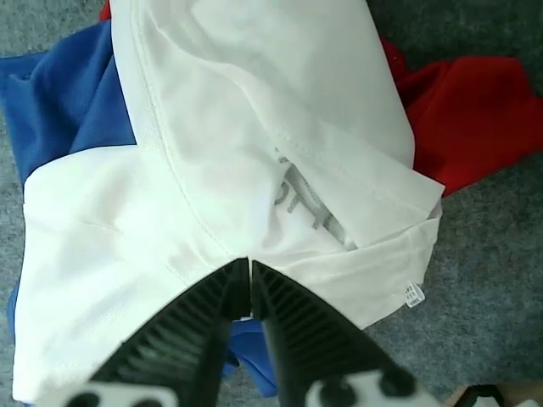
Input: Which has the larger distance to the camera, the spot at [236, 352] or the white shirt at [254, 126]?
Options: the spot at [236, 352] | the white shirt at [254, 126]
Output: the spot at [236, 352]
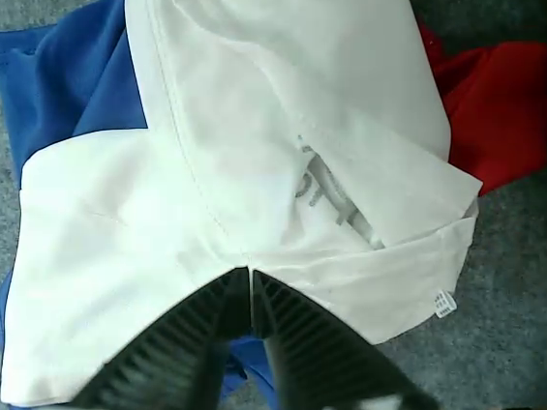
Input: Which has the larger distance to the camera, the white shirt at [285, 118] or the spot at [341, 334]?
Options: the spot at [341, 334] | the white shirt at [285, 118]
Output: the white shirt at [285, 118]
